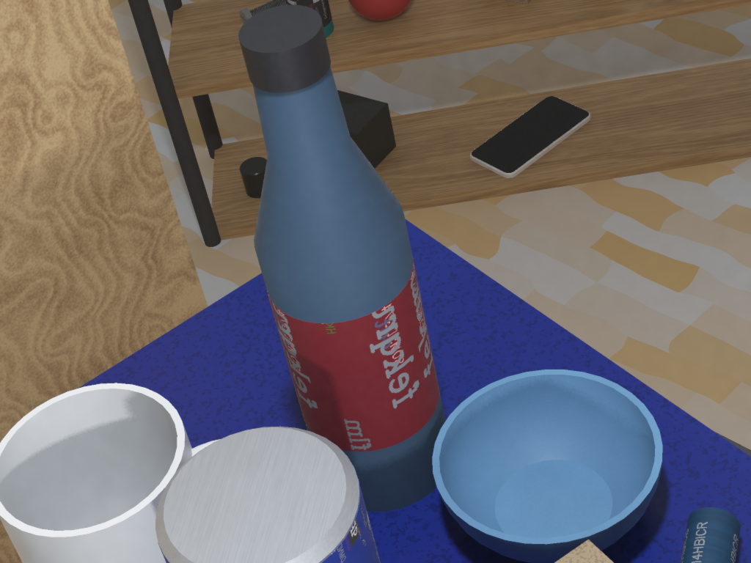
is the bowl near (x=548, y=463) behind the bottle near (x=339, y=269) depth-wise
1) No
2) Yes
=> 2
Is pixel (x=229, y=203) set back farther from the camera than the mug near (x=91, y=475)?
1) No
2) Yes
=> 2
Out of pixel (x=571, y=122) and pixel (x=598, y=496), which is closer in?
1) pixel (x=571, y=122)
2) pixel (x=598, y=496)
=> 2
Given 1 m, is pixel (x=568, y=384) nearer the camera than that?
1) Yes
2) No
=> 1
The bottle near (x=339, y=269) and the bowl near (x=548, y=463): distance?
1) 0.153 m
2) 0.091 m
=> 1
